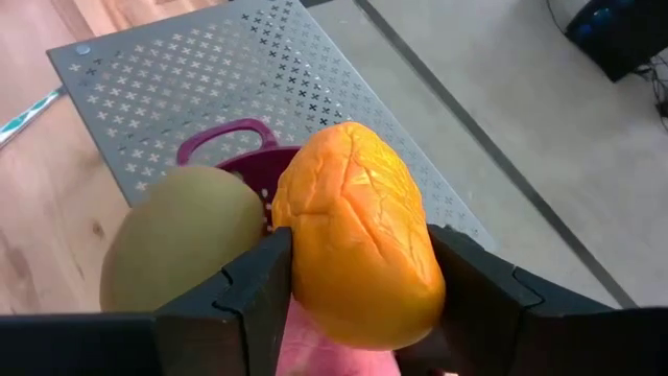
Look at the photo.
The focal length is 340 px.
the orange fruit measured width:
4 cm
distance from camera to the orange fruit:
8 cm
